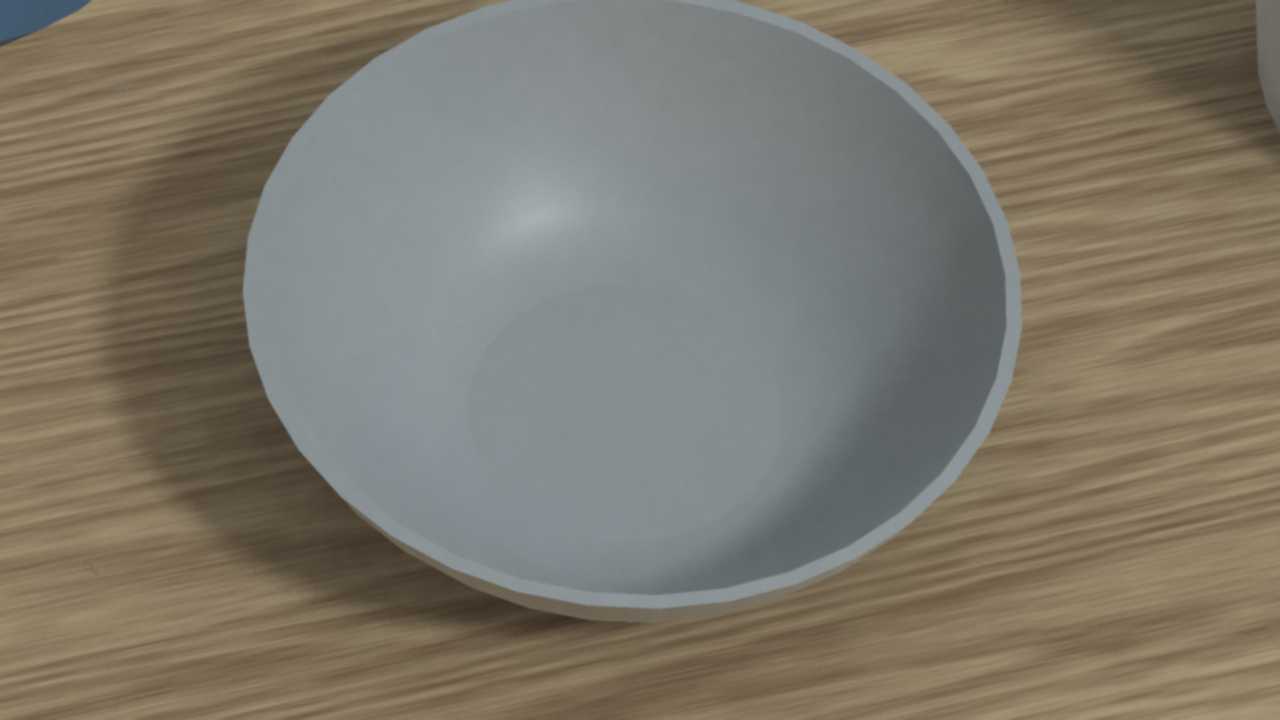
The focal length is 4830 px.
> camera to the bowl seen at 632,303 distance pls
994 mm
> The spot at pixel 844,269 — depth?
988 mm
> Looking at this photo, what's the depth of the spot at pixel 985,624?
956 mm
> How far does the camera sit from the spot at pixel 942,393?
956 mm
